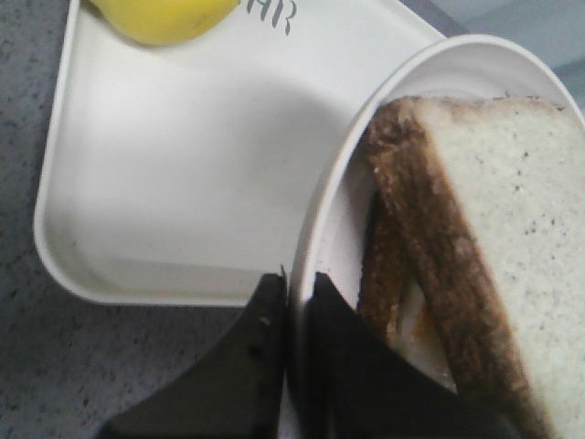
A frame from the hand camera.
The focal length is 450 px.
Along the camera's viewing axis, the spot at pixel (324, 248) is 14.3 cm out.
The camera is separated from the spot at pixel (571, 173) by 16.2 cm.
Measured from the camera, the spot at pixel (222, 419) is 6.1 cm away.
The estimated depth of the spot at pixel (277, 312) from the camera is 10.1 cm.
The distance from the camera to the spot at pixel (421, 25) comes out to 44.2 cm.
The spot at pixel (216, 246) lies at roughly 25.0 cm from the camera.
The distance between the lens and the spot at pixel (153, 305) is 21.9 cm.
